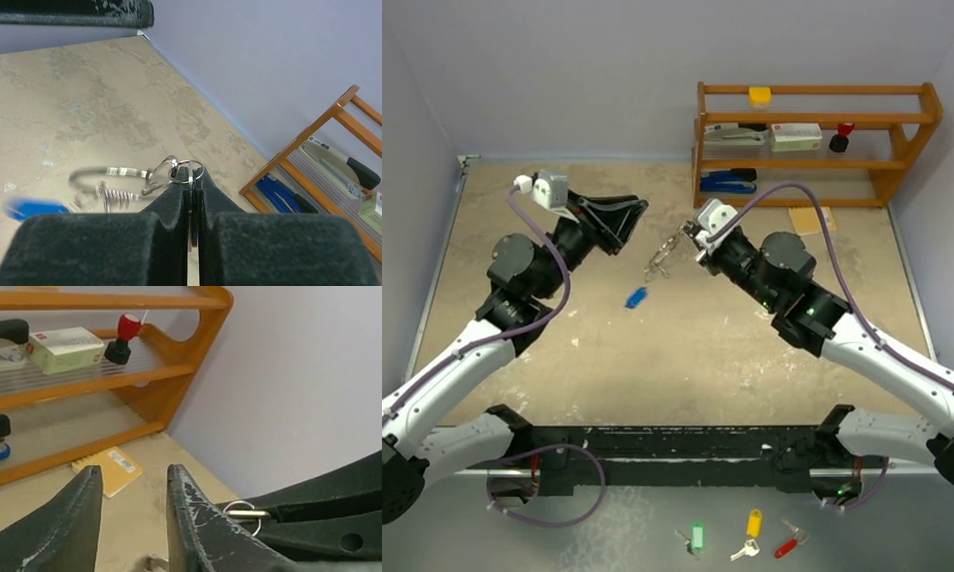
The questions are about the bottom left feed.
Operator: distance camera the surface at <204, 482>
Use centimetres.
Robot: approx. 84 cm
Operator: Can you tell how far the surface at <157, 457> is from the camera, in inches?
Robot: approx. 33 in
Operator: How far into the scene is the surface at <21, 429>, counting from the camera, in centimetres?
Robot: approx. 72 cm
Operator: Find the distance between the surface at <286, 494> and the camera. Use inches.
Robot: approx. 9 in
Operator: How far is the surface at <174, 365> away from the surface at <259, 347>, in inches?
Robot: approx. 6 in
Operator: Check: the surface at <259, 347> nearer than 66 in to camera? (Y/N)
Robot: Y
